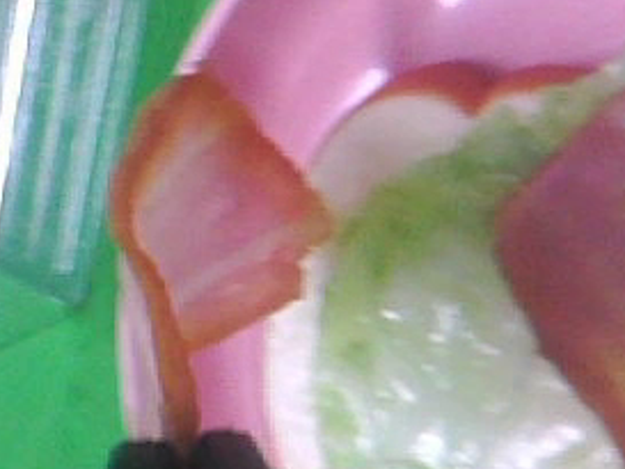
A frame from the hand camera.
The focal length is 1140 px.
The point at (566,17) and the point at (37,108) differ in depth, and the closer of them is the point at (566,17).
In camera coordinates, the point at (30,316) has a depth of 27.5 cm.
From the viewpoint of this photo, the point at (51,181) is 26.7 cm away.
